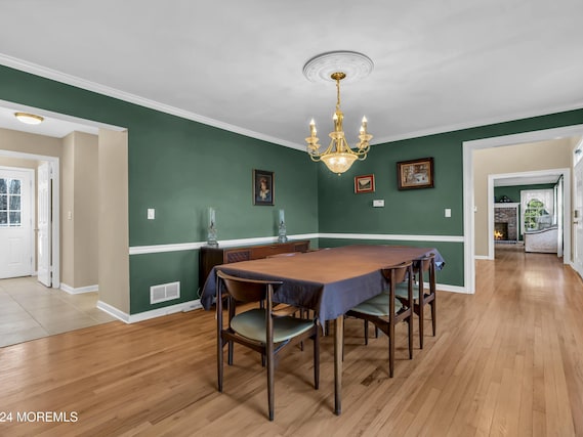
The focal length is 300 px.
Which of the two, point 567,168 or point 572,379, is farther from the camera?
point 567,168

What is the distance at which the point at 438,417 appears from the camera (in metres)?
1.69

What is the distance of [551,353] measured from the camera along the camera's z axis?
240 cm

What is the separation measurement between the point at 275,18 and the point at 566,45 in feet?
7.59

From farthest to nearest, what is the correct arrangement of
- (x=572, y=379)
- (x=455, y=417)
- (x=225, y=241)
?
(x=225, y=241) > (x=572, y=379) > (x=455, y=417)

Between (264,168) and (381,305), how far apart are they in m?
3.28

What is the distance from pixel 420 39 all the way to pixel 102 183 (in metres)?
3.76

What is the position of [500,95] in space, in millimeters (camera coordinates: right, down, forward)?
(2364, -1389, 3319)

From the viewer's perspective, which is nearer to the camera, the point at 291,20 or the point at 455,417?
the point at 455,417

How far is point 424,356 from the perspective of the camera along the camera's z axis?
243 centimetres

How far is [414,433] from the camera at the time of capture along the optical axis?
1562mm

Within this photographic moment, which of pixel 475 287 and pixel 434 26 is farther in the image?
pixel 475 287

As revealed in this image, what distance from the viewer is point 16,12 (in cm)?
206

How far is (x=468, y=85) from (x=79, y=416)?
416 cm

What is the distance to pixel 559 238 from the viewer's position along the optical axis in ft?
26.7

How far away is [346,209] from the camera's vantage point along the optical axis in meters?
5.75

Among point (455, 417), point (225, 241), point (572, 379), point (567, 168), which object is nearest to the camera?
point (455, 417)

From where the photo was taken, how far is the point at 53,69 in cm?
279

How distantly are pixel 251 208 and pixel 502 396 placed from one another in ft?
12.2

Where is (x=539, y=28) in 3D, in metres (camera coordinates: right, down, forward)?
(1.80, -1.38, 2.11)

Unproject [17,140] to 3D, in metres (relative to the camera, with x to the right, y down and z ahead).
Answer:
(-4.12, -1.18, 4.73)

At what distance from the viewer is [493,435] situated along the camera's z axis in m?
1.53

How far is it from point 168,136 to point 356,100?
228 centimetres
